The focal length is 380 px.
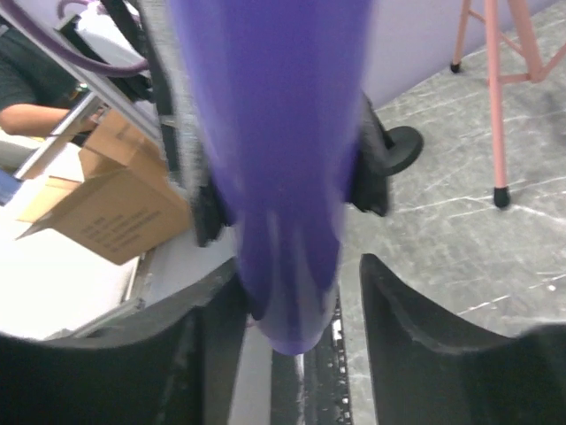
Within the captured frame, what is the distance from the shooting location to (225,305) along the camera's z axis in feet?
0.374

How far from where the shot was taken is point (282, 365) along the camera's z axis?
0.542 metres

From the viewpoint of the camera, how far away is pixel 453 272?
0.462 meters

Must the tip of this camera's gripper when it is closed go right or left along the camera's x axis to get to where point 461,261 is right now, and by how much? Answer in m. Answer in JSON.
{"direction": "right", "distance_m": 0.216}

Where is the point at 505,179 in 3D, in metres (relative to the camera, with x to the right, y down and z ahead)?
(0.279, -0.042, 0.454)

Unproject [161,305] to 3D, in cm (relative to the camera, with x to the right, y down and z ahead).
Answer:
(-2.9, 2.2, 9.5)

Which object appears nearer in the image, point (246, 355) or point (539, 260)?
point (539, 260)

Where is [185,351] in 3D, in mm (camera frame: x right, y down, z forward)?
(-21, 30, 84)

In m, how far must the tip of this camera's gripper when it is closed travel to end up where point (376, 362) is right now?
0.049

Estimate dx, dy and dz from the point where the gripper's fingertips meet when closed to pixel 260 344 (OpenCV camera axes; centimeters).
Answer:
(-4.2, 18.4, 44.5)

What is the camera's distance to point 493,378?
4.2 centimetres

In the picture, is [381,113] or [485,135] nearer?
[485,135]

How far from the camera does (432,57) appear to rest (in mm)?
756

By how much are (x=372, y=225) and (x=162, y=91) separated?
498mm

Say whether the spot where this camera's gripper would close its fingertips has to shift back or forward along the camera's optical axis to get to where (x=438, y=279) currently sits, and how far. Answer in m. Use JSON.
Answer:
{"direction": "forward", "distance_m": 0.321}

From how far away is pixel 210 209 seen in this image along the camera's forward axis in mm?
84

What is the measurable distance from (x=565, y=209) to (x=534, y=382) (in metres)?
0.490

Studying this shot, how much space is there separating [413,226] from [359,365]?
0.687 feet

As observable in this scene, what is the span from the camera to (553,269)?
38.7 cm

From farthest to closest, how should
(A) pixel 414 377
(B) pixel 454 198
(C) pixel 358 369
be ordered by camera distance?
(B) pixel 454 198 > (C) pixel 358 369 > (A) pixel 414 377

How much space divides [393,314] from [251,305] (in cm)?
5.3

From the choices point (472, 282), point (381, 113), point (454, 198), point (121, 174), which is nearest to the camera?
point (472, 282)

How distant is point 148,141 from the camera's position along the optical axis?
910 millimetres

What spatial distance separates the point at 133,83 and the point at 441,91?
1.737 ft

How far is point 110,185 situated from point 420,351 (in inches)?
37.29

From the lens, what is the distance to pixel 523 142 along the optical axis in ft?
1.675

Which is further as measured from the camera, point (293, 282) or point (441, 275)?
point (441, 275)
